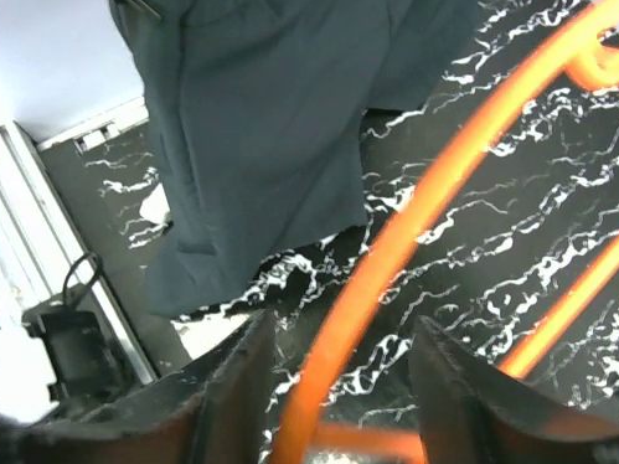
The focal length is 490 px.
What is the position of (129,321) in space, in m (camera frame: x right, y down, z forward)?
(-0.188, 0.095, 0.516)

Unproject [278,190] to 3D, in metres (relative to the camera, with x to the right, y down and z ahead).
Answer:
(-0.025, -0.034, 0.413)

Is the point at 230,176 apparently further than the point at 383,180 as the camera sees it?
No

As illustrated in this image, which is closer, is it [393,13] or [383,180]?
[393,13]

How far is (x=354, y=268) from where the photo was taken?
540 millimetres

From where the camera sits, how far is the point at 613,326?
52.6 cm

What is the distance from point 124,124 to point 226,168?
353 millimetres

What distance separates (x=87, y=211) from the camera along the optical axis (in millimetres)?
555

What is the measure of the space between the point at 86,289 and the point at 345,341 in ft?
1.540

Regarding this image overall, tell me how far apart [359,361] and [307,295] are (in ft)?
0.295

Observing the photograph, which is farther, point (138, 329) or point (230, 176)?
point (138, 329)

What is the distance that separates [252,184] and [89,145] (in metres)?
0.326

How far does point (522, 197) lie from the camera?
57.6 centimetres

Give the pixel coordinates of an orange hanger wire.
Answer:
(417, 211)

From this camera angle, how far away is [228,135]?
0.278 meters

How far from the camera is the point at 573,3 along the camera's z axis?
2.227ft

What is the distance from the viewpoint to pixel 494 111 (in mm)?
120

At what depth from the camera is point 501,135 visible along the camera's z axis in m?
0.603
